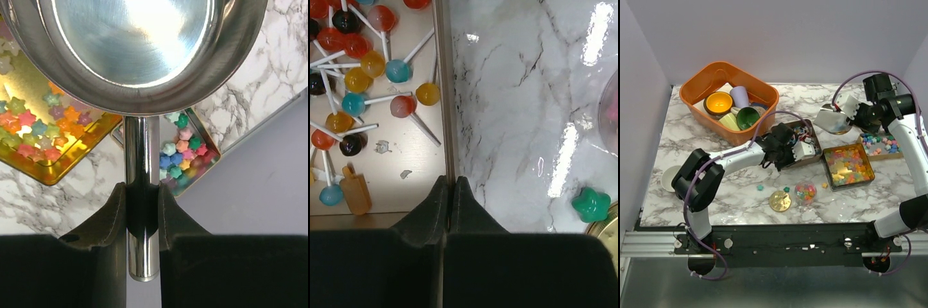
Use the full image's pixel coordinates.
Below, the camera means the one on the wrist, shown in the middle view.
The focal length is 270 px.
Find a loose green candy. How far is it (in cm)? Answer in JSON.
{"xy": [590, 204], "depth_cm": 17.3}
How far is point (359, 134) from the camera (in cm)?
17.7
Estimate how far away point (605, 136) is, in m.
0.16
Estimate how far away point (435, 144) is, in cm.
17.4
